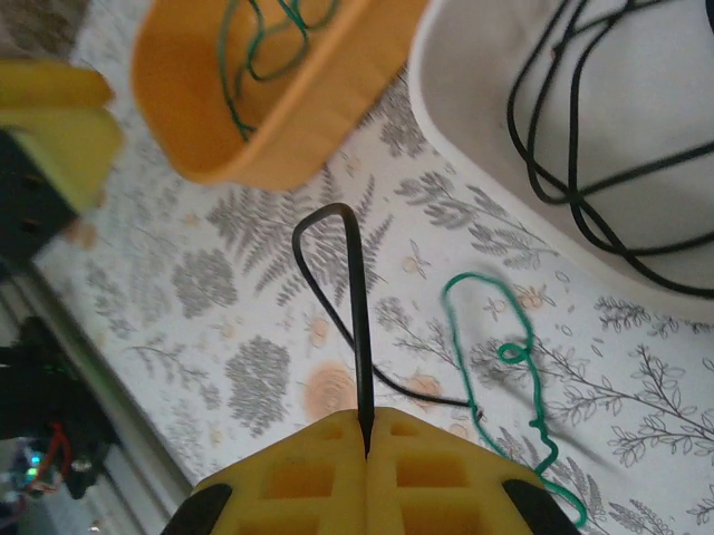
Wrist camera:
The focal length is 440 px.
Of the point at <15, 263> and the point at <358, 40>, the point at <358, 40> is lower.
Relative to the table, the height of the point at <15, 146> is 155 mm.
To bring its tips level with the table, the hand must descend 126 mm.
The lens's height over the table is 209 mm.
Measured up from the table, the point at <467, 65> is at 41 mm.
